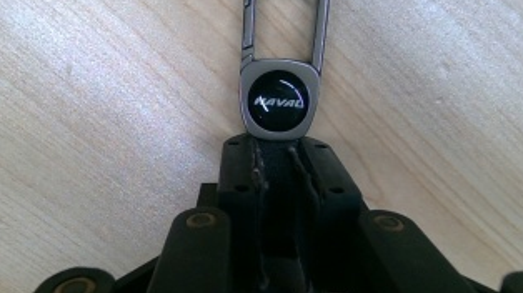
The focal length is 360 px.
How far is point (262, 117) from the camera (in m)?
0.082
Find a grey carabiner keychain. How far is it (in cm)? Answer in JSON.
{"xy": [283, 79], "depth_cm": 7.9}
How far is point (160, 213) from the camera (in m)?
0.112
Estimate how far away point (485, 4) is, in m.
0.093
